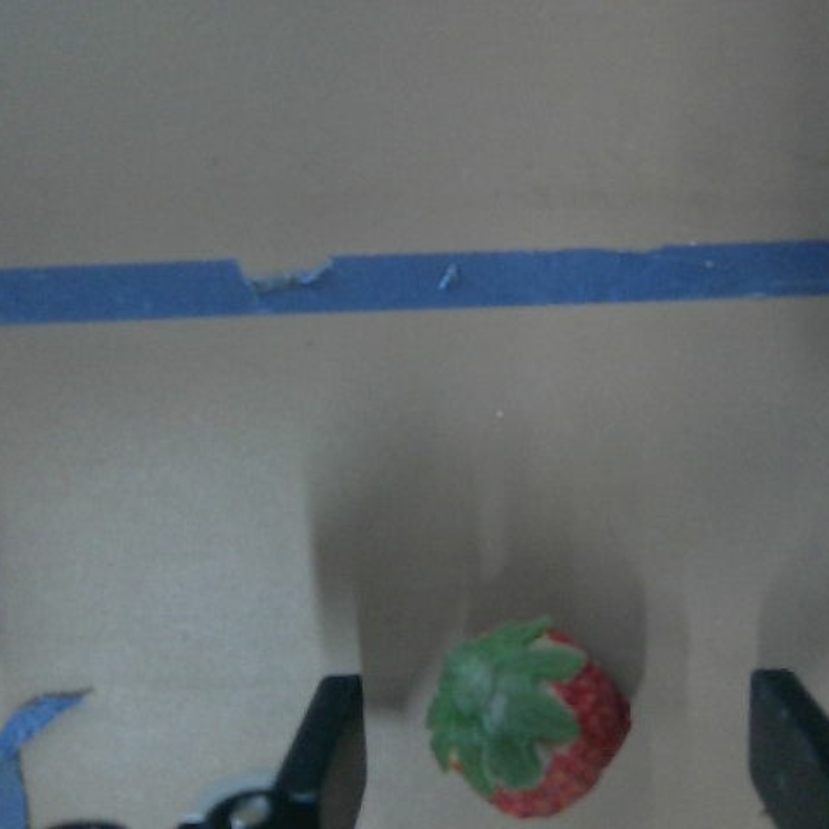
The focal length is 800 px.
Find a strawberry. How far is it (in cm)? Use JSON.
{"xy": [527, 717], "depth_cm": 12.9}
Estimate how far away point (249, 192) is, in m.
0.141
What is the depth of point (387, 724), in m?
0.157
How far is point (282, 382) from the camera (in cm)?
14.6
